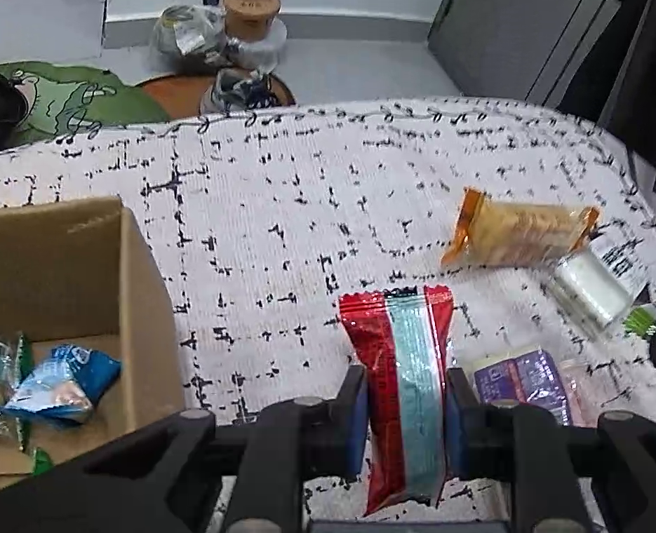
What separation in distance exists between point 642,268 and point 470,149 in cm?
16.3

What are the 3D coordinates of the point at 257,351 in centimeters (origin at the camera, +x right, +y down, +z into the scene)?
(-3.8, 4.4, 27.3)

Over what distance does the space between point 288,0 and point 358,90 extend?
0.323 metres

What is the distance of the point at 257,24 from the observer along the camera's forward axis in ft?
3.585

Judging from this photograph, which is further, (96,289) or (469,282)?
(469,282)

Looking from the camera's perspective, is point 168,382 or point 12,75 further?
point 12,75

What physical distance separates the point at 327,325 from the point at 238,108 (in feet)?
2.489

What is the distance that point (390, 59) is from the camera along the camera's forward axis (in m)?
1.357

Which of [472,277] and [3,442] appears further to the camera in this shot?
[472,277]

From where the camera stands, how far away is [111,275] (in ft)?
0.709

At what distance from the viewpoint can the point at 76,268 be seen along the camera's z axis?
0.209 m

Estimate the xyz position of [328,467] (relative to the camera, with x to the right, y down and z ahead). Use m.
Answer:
(-0.001, 0.039, 0.096)

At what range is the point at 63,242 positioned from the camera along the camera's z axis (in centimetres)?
19.6

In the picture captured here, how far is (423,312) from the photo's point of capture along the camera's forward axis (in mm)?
145

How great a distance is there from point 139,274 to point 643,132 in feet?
1.532

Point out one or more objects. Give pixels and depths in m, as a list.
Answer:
- open brown cardboard box (131, 279): 0.175 m
- purple wrapper (518, 376): 0.250 m
- barcode label (619, 261): 0.313 m
- long orange-ended cracker pack (518, 228): 0.289 m
- blue packet (64, 383): 0.206 m

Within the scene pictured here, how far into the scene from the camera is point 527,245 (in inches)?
11.84

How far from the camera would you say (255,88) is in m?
0.941
